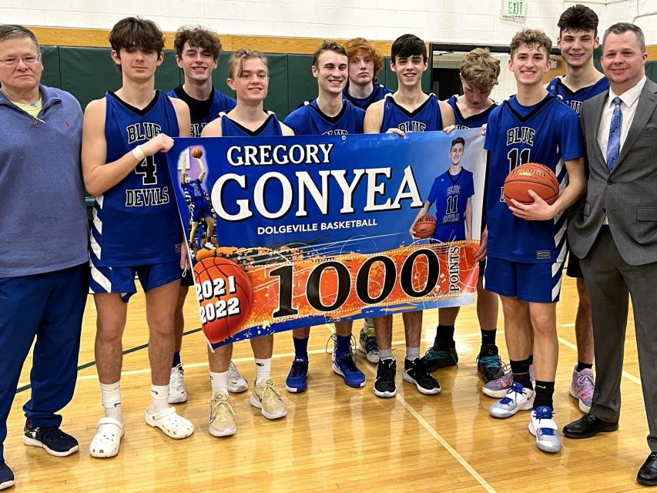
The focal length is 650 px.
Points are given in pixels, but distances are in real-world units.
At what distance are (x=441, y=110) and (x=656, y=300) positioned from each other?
1.49m

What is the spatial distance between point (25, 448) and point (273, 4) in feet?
21.6

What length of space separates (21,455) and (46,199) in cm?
119

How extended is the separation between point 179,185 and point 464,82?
5.44ft

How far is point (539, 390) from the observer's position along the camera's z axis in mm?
3065

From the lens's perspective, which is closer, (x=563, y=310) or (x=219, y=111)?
(x=219, y=111)

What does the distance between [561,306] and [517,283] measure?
2.46m

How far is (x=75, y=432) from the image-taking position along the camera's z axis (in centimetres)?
316

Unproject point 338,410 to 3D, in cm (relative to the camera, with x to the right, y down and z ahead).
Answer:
(5, 86, 341)

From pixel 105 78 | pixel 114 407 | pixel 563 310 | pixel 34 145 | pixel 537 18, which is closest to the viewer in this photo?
pixel 34 145

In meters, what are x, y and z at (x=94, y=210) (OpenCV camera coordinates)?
(-1.02, -0.16, 2.84)

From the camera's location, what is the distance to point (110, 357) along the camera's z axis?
296cm

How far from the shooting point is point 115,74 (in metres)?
7.67

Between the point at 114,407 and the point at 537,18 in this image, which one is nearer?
the point at 114,407

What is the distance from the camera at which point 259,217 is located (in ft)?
10.1

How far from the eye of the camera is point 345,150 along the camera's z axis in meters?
3.22

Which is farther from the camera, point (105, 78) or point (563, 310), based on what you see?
point (105, 78)

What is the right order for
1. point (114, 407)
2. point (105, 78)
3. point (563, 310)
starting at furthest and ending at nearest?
point (105, 78) → point (563, 310) → point (114, 407)

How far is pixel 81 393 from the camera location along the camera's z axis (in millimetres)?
3626

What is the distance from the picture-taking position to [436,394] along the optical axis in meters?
3.58

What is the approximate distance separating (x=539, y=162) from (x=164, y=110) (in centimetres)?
172

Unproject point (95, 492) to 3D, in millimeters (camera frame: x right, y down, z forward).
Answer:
(-942, 993, 2632)

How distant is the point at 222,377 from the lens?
10.4ft
